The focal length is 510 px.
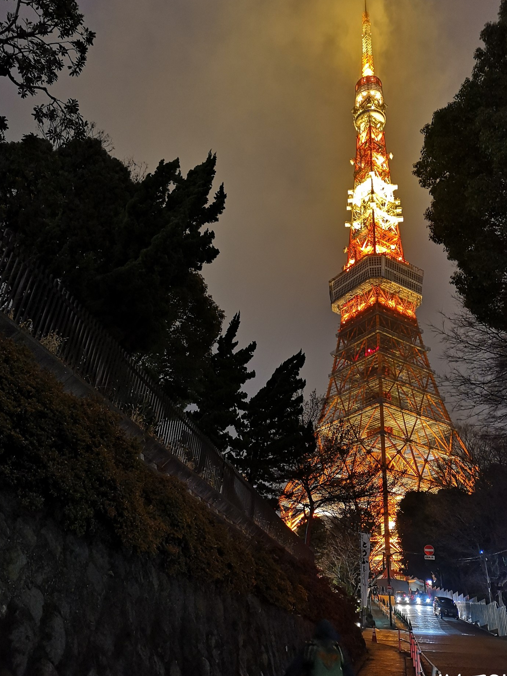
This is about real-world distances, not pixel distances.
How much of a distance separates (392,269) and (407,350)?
14.1m

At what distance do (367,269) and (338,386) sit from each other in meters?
19.1

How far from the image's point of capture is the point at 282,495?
24.1 m

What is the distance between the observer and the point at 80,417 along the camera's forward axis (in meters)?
4.79

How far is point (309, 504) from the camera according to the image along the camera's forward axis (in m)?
24.2

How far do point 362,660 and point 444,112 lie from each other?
13.6 m

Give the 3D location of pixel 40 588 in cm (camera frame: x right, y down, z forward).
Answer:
(-153, 181, 367)

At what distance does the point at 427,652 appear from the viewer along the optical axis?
43.8ft

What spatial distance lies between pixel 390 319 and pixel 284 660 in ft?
209

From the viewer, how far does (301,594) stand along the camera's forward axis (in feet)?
33.6

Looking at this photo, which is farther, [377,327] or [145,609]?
[377,327]

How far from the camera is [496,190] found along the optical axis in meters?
9.62

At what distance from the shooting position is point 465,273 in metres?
11.4

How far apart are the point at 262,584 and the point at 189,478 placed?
2.08 metres

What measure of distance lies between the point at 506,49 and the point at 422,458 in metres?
49.8

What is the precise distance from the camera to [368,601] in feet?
99.8

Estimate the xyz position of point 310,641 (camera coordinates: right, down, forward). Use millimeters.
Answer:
(450, 2397, 3987)

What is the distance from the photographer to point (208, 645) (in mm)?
5446

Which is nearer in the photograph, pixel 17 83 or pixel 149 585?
pixel 149 585

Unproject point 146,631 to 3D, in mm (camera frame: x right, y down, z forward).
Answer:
(-946, 2604, 4507)

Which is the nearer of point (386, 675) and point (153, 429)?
point (153, 429)

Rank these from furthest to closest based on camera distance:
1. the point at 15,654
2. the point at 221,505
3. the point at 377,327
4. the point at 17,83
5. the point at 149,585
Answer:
the point at 377,327 → the point at 221,505 → the point at 17,83 → the point at 149,585 → the point at 15,654

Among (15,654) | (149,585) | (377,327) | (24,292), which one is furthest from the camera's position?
(377,327)
